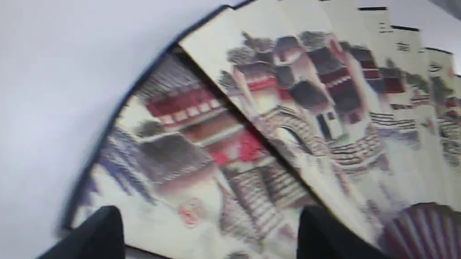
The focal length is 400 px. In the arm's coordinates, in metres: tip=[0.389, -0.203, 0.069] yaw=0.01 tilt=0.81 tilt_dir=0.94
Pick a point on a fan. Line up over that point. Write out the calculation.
Fan: pixel (295, 109)
Going straight down, the gripper lands at: (102, 243)
Gap right in the picture ≈ 0.142 m
Gap up in the picture ≈ 0.097 m
Picture right, in the arm's axes = (cos(yaw), sin(yaw)) = (cos(0.01), sin(0.01)) = (1.000, 0.010)
Picture up, in the arm's axes = (-sin(yaw), cos(yaw)) = (-0.010, 1.000)
Move = gap right × picture right + gap up × picture up = 0.142 × (1.000, 0.010) + 0.097 × (-0.010, 1.000) = (0.141, 0.098) m
Goal = tip + move = (0.389, -0.203) + (0.141, 0.098) = (0.530, -0.105) m
Length of the move = √(0.141² + 0.098²) = 0.172 m
Lined up already (within 0.02 m)? 0.172 ≥ 0.02, so no
